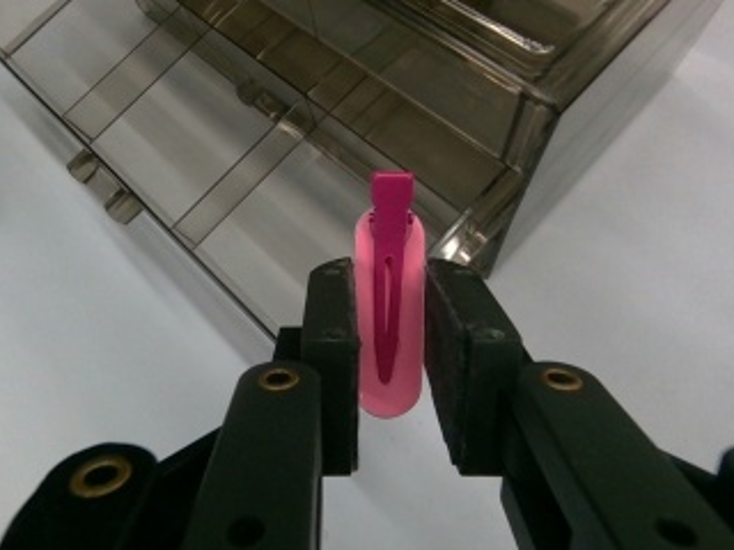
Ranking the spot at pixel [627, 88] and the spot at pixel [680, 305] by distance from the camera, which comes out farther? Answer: the spot at pixel [680, 305]
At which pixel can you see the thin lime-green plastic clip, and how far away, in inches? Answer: I can't answer that: there isn't a thin lime-green plastic clip in the photo.
